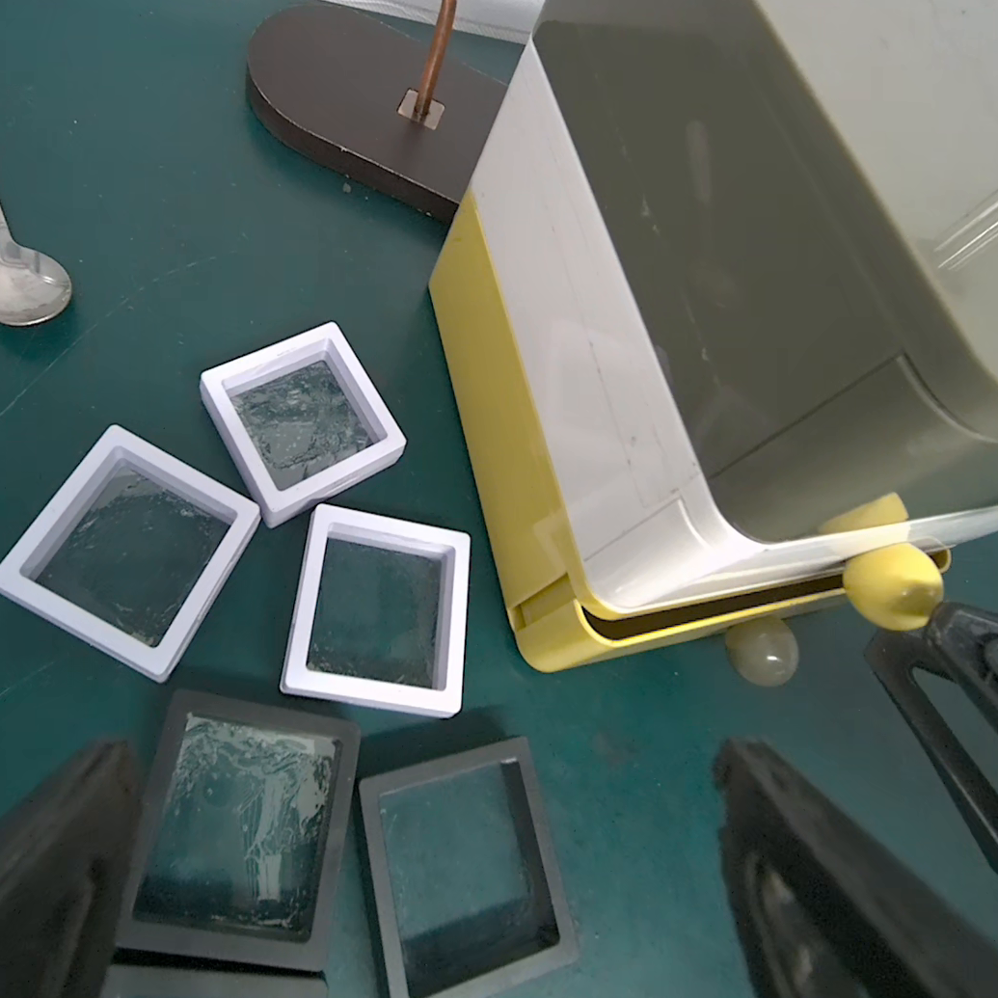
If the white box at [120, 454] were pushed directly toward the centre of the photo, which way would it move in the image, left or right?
Right
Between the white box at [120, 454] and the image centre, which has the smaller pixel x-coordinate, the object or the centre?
The object
